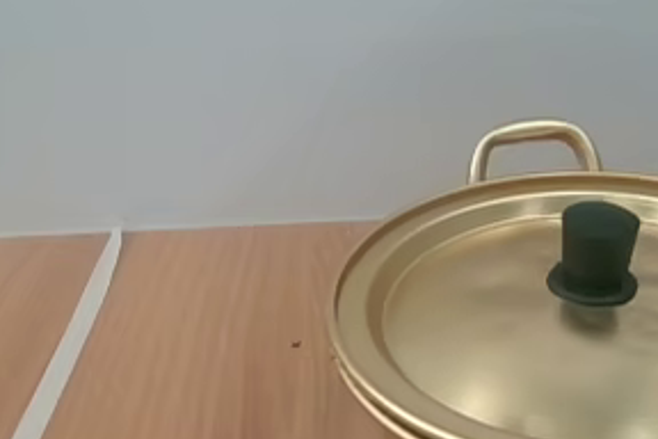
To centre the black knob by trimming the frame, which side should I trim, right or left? left
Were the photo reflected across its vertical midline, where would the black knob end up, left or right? left
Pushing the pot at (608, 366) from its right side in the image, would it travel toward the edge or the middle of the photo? the middle
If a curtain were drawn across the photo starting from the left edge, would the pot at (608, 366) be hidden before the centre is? no
